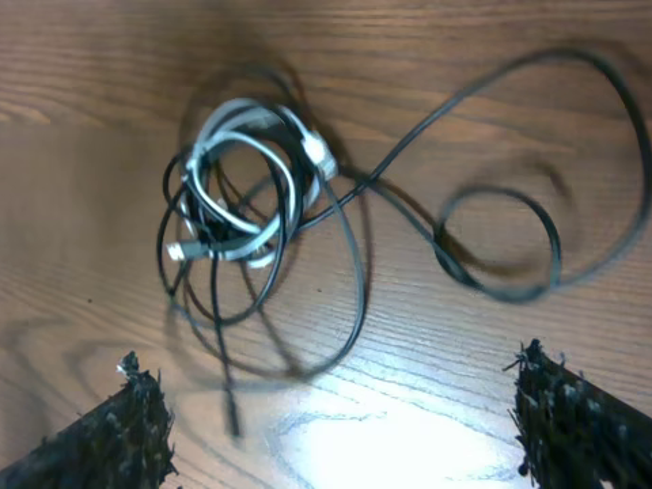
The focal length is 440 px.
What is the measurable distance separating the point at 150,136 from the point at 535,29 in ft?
0.985

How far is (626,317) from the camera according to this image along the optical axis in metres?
0.239

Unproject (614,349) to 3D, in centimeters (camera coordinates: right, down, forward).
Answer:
(16.0, 5.8, 24.1)

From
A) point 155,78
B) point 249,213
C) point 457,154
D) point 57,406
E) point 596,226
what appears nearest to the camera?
point 596,226

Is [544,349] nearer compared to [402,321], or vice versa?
[544,349]

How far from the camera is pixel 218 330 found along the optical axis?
341mm

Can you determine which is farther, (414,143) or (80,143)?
(80,143)

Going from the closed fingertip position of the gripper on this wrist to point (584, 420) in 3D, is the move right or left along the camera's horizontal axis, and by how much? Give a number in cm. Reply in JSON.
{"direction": "right", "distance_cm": 4.1}

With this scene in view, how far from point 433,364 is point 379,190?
118 millimetres

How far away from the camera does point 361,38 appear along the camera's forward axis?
30.5cm

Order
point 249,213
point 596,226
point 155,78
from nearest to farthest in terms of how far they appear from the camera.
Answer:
point 596,226, point 249,213, point 155,78

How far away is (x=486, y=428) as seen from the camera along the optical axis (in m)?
0.264

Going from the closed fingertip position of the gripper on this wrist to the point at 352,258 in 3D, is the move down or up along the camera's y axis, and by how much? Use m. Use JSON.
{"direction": "up", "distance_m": 0.025}

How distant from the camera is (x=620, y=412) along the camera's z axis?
0.219ft

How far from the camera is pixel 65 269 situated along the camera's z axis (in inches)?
15.99

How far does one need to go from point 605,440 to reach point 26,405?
49.9 centimetres

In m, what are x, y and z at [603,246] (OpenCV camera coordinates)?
(0.156, 0.001, 0.245)

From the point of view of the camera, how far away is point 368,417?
11.51 inches

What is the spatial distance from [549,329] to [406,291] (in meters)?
0.086

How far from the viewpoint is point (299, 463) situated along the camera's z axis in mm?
310

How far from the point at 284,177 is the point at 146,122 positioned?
0.498 ft

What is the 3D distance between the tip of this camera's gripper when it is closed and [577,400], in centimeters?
4.8

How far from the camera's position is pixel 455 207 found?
0.277 meters

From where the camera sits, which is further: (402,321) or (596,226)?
(402,321)

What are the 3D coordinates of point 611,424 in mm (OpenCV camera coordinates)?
(42, 26, 64)

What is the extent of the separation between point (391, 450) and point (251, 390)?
0.358 ft

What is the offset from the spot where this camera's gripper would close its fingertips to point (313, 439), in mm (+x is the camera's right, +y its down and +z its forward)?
(-9, 101, 212)
